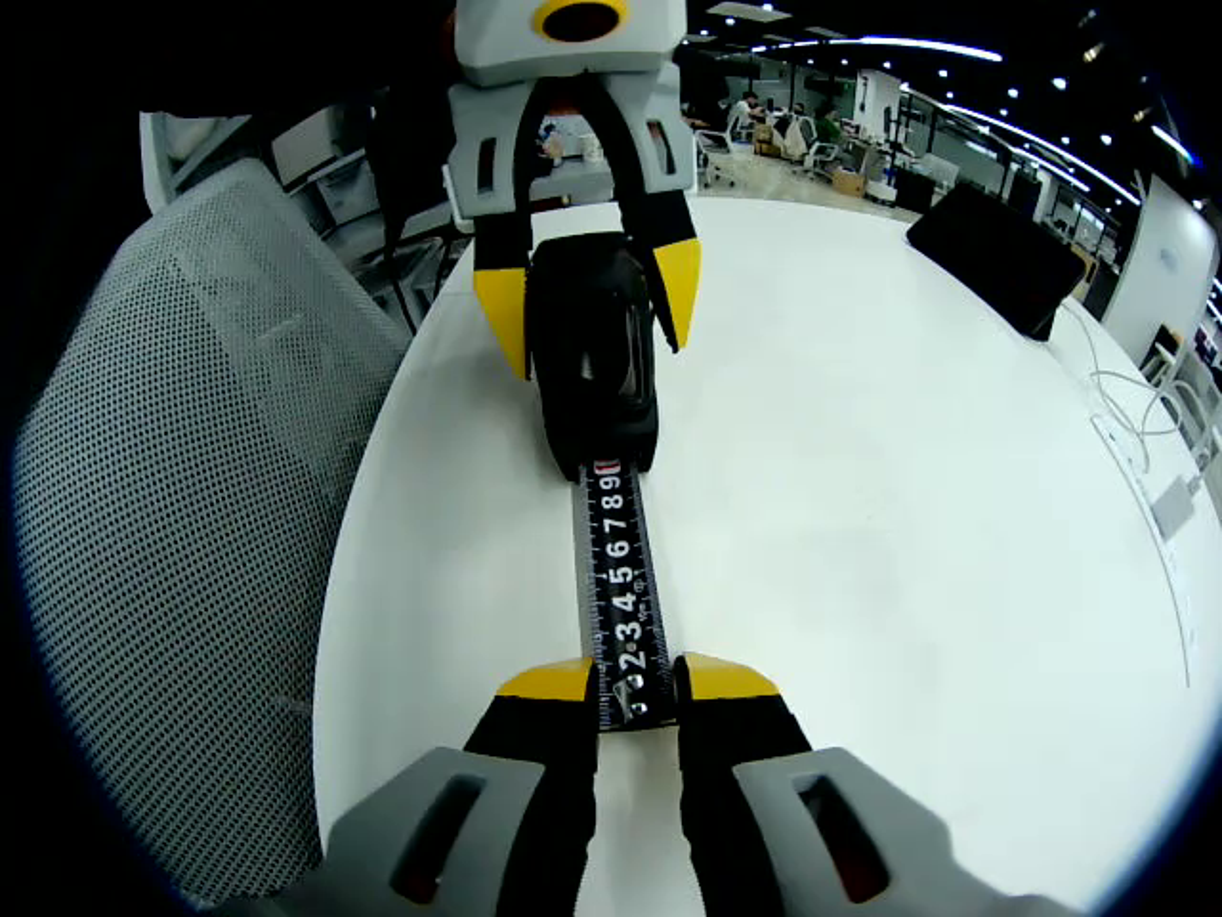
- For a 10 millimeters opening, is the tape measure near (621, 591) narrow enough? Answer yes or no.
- no
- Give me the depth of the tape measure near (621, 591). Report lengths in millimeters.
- 129 millimeters from the camera.
